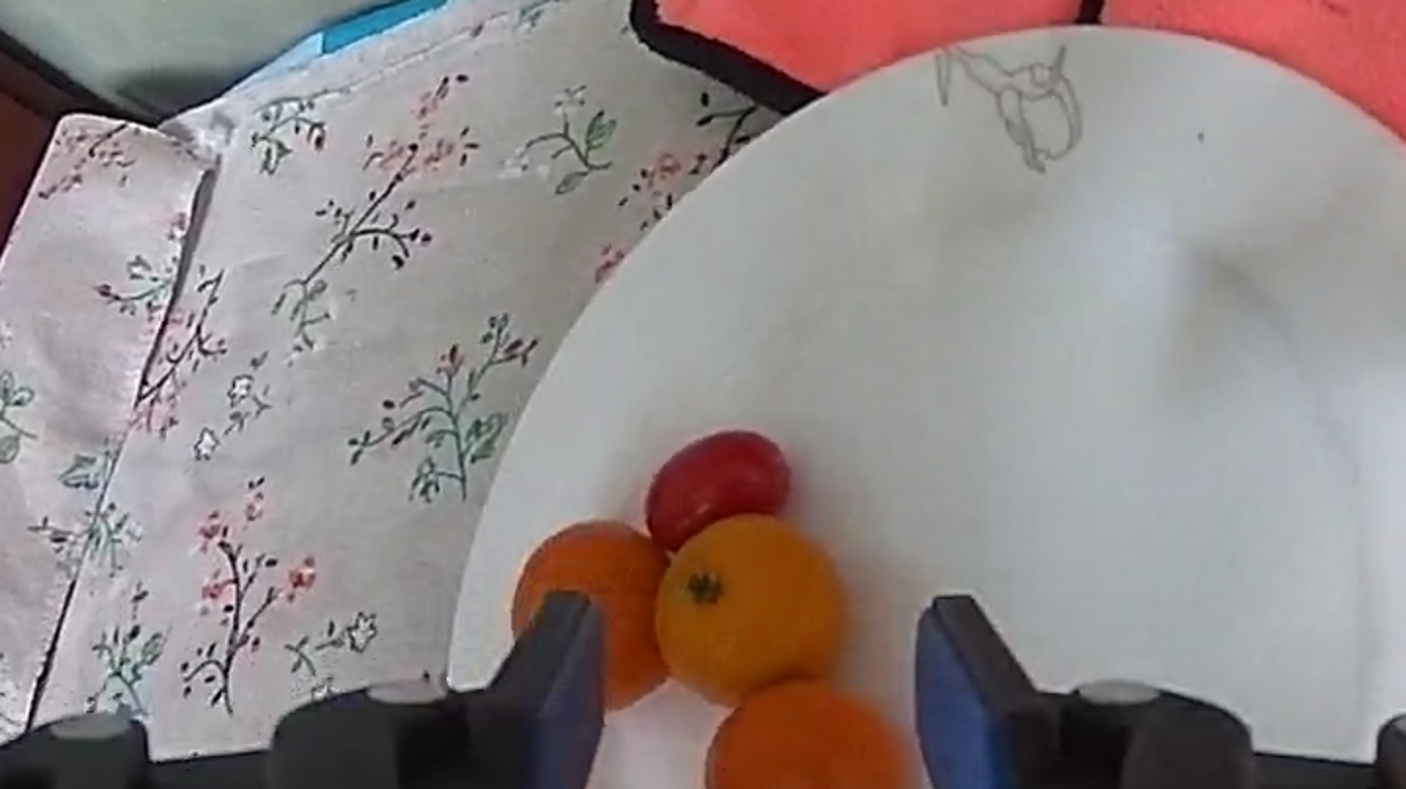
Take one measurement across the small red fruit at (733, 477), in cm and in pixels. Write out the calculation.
Real size ≈ 2.6 cm
Edge pixels: (643, 510), (785, 459)
Size in pixels = √((785 − 643)² + (510 − 459)²) = 151 px
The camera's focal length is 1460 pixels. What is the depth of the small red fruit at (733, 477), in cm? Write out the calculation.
Depth = focal length × real size ÷ size in pixels = 1460 × 2.6 ÷ 151 = 25.1 cm
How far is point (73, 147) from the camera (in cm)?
45.9
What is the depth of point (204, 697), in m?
0.336
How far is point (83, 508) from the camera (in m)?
0.416
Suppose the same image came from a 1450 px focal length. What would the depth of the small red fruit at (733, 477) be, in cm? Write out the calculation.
Depth = focal length × real size ÷ size in pixels = 1450 × 2.6 ÷ 151 = 25.0 cm
